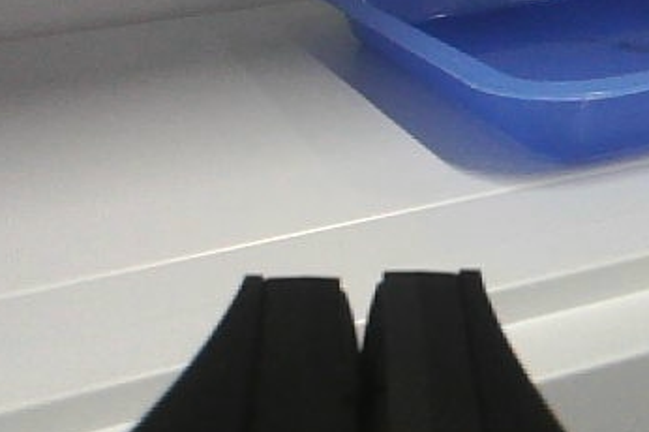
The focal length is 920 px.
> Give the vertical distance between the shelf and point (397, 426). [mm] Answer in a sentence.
It's 71 mm up.
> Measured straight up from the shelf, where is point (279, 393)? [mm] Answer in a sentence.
Its height is 71 mm.
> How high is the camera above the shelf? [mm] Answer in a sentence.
The camera is at 127 mm.
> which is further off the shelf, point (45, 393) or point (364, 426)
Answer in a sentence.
It's point (364, 426).
